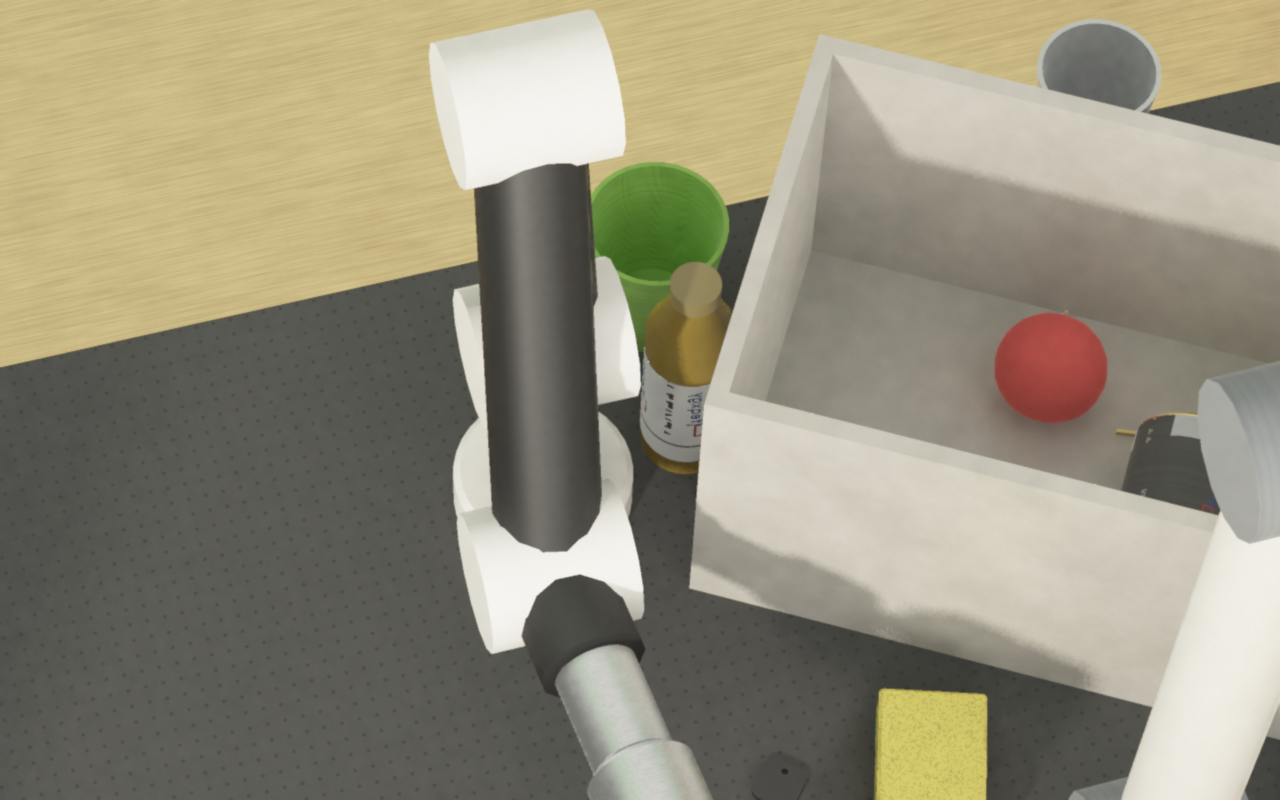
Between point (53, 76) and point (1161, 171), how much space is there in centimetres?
144.2

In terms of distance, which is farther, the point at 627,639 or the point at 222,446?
the point at 222,446

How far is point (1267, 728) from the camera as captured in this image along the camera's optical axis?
8.196ft

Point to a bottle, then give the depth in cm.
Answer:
[681,366], 280.1 cm

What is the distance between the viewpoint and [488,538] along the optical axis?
8.878 feet

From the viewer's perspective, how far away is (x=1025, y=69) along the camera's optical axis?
4038 millimetres

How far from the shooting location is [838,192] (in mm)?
2923

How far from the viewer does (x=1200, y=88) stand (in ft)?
13.234

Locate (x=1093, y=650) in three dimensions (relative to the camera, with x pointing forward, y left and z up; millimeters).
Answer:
(2799, -264, -146)

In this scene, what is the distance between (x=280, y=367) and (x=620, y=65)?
3.741 ft

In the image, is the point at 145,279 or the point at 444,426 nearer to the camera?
the point at 444,426

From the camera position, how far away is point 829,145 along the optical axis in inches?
113.45

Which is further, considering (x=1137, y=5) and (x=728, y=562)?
(x=1137, y=5)

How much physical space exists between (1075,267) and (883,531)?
0.874 feet

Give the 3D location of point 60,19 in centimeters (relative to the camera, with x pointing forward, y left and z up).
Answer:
(403.6, 48.7, 32.0)

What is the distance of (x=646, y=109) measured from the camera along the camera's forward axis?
400.7cm

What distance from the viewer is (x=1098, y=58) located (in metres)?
2.975

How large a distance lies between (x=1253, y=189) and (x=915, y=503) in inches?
11.28
